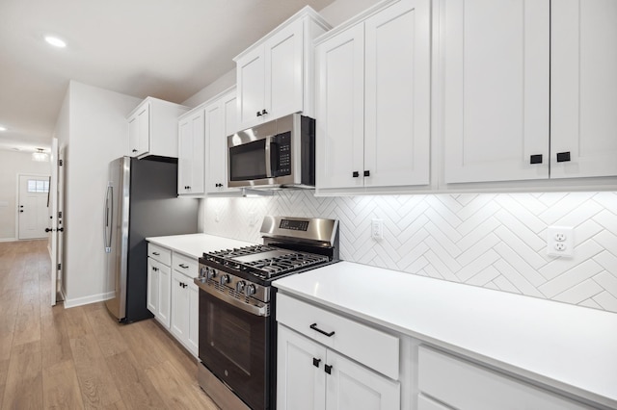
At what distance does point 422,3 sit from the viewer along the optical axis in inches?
49.9

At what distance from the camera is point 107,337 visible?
107 inches

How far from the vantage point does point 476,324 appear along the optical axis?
98 cm

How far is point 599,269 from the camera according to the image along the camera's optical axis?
110 cm

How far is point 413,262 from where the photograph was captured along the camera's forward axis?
1617 millimetres

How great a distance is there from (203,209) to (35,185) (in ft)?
29.4

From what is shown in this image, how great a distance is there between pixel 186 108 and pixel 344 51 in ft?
8.55

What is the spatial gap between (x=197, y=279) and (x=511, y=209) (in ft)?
6.46

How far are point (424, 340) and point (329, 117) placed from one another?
1.28m

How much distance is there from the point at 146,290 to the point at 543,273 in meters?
3.50

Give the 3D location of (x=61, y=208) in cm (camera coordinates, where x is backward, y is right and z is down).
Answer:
(-390, -351, 5)

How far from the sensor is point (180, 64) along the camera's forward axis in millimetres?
3020

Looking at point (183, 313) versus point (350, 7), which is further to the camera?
point (183, 313)

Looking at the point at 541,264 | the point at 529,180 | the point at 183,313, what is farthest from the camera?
the point at 183,313

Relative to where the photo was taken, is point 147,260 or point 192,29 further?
point 147,260

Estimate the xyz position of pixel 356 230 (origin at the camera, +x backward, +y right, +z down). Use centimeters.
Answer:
(-189, 33, 18)

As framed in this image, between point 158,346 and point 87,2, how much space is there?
2.92m

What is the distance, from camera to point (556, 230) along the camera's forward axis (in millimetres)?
1183

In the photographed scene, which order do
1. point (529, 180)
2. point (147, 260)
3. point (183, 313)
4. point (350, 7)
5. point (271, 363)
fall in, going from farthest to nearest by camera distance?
1. point (147, 260)
2. point (183, 313)
3. point (350, 7)
4. point (271, 363)
5. point (529, 180)

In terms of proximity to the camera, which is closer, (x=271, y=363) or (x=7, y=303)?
(x=271, y=363)

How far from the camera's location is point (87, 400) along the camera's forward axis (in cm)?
187

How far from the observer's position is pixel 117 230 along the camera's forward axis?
10.1 feet

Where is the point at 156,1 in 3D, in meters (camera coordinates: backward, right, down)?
(-2.08, -1.15, -1.54)
